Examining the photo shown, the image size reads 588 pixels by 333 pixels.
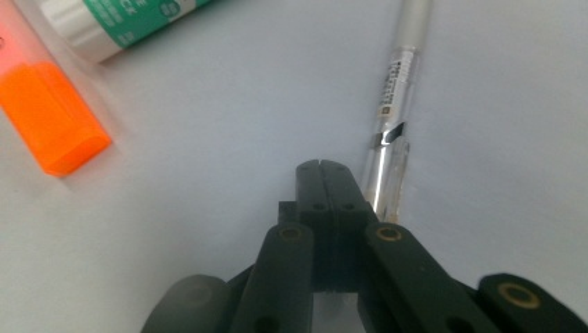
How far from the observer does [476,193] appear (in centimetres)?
11.2

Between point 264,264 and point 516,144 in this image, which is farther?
point 516,144

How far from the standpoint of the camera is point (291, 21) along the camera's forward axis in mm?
132

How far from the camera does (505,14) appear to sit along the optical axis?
12.9 cm

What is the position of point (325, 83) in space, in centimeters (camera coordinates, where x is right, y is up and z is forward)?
(1.3, 3.4, 12.4)

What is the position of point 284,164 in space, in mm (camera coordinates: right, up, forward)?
(-3, 1, 117)

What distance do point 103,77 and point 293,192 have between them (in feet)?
0.31

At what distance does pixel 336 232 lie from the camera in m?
0.08

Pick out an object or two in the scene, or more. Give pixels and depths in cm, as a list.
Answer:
- pen (394, 118): 12.0 cm
- highlighter (47, 110): 10.9 cm

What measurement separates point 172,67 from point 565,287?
170 millimetres

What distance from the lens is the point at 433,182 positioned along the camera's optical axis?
11.4cm

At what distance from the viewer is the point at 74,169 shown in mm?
117

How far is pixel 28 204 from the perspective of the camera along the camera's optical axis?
0.12 m

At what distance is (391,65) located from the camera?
4.93 inches

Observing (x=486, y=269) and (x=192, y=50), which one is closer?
(x=486, y=269)

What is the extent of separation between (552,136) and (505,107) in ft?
0.07

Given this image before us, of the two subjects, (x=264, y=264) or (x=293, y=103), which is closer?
(x=264, y=264)

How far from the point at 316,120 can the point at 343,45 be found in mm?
36
